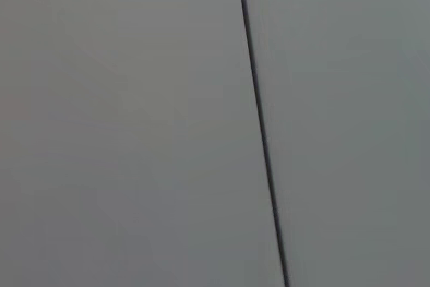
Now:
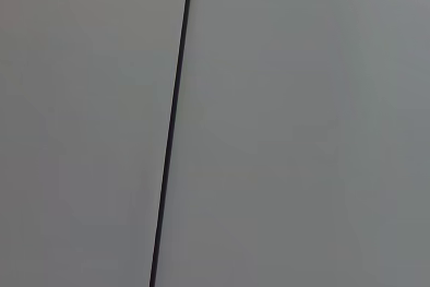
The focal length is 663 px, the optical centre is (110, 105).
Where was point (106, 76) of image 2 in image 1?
[193, 184]
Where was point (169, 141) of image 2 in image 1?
[273, 233]
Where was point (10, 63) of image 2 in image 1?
[95, 198]
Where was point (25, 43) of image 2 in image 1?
[105, 172]
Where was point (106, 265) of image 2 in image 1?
out of view
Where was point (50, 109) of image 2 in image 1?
[146, 234]
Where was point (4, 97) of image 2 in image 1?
[98, 235]
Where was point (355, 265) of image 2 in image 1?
out of view
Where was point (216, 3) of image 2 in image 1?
[284, 77]
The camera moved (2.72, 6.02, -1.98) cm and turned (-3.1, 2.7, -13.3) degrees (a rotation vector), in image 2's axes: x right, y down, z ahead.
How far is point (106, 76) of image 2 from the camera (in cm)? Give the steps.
Same point in image 1: (193, 184)
Lens distortion: small
With the camera's turn undone = (193, 184) rotated by (3.1, -2.7, 13.3) degrees = (145, 161)
Shift in y = 161 - 76 = 85 px
Pixels from centre = 161 - 105 = 56 px
Depth = (focal length · move down - pixels from centre · move ahead) / shift = (663 · 6.02 - 56 · (-1.98)) / 85 = (3991.26 - (-110.88)) / 85 = 4102.14 / 85 = 48.3 cm
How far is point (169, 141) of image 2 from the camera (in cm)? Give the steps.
Same point in image 1: (273, 233)
Lens distortion: small
With the camera's turn undone = (273, 233) rotated by (3.1, -2.7, 13.3) degrees = (210, 225)
Shift in y = 225 - 141 = 84 px
Pixels from centre = 225 - 105 = 120 px
Depth = (focal length · move down - pixels from centre · move ahead) / shift = (663 · 6.02 - 120 · (-1.98)) / 84 = (3991.26 - (-237.6)) / 84 = 4228.86 / 84 = 50.3 cm
